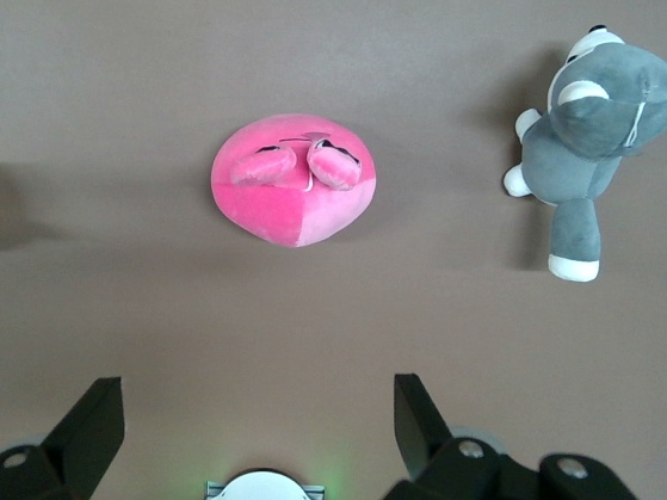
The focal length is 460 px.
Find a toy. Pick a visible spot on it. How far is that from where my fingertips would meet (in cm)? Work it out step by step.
Where the fingertips would meet: at (258, 383), depth ≈ 16.4 cm
Toy: at (609, 94), depth ≈ 43.6 cm
Forward = object depth − fingertip depth = 43.6 − 16.4 = 27.2 cm
Right of the fingertips ≈ 31.6 cm
Down from the fingertips ≈ -17.5 cm
Total distance = √(forward² + right² + down²) = √(27.2² + 31.6² + (-17.5)²) = 45.2 cm
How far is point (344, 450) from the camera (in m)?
0.693
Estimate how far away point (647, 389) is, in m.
0.666
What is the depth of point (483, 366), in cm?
66.2
